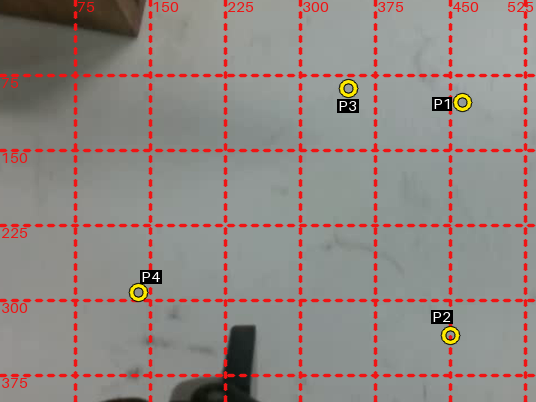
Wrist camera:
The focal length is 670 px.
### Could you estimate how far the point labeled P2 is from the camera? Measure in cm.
37

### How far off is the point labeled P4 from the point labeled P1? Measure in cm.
22

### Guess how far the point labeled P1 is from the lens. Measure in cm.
40

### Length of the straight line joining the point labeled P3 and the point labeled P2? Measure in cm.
16

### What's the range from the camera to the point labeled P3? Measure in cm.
41

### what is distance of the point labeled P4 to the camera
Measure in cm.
38

